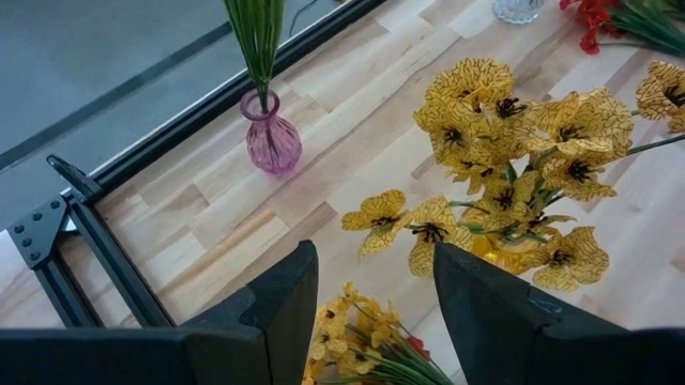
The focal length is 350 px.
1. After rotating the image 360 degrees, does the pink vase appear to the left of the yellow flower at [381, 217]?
Yes.
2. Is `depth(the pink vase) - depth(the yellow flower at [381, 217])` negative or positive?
Positive.
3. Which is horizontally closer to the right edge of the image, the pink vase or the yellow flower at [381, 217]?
The yellow flower.
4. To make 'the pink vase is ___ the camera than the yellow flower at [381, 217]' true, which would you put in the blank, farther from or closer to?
Farther from.
